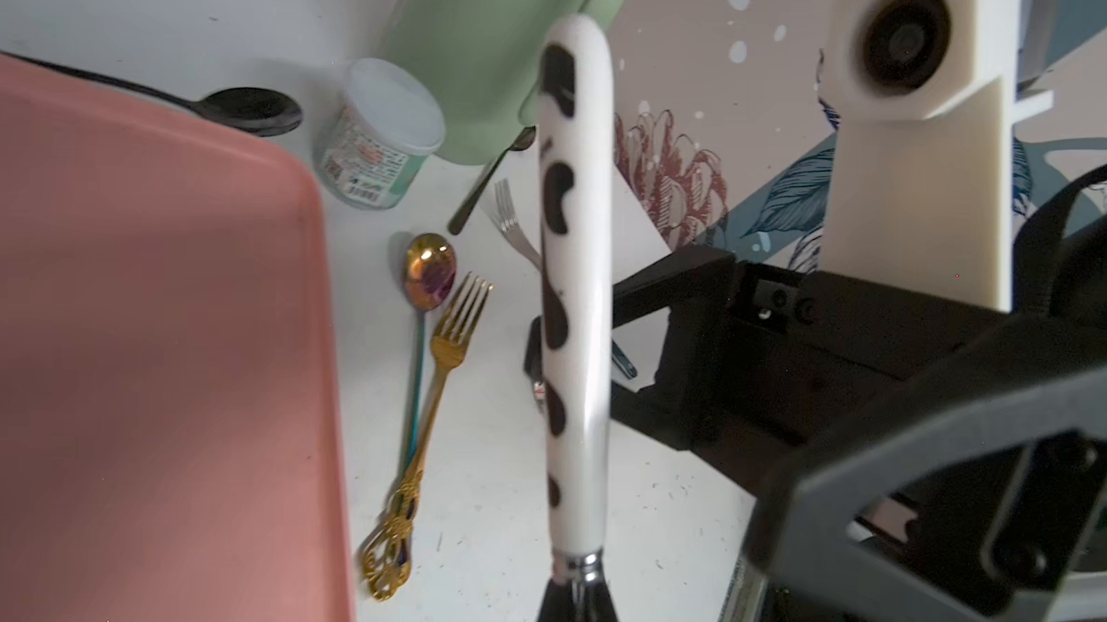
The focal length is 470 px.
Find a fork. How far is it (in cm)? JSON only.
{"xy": [387, 549], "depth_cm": 24.7}
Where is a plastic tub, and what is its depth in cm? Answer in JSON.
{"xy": [387, 133], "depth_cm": 30.4}
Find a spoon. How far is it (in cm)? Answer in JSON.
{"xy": [251, 110], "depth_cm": 31.1}
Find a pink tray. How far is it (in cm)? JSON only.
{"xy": [135, 573], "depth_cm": 18.5}
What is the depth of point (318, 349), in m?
0.274
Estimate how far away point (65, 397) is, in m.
0.193
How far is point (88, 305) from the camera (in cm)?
21.2
